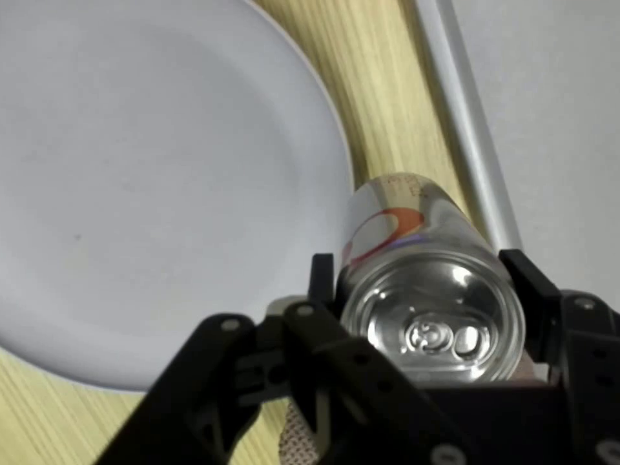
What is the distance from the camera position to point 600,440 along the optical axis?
69 millimetres

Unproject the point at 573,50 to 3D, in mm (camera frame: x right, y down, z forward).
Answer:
(144, -100, 251)

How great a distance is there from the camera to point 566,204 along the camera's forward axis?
28.3 cm

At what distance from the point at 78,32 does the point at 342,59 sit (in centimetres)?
14.1

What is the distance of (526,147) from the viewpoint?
271 millimetres

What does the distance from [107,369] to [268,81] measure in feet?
0.715

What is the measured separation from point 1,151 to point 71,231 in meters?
0.058

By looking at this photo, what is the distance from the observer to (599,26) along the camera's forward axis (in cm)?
24.6

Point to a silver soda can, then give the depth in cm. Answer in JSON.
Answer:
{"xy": [429, 316], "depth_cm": 13.8}

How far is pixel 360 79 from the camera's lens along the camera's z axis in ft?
0.860

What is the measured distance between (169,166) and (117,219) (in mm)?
48

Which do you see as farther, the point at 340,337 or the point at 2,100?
the point at 2,100

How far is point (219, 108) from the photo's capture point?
10.49 inches

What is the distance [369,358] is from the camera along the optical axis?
93 mm

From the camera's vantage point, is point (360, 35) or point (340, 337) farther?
point (360, 35)

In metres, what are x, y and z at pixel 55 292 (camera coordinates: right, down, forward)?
(-0.163, 0.039, 0.311)

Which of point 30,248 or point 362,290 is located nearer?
point 362,290

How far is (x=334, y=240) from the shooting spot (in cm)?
28.6
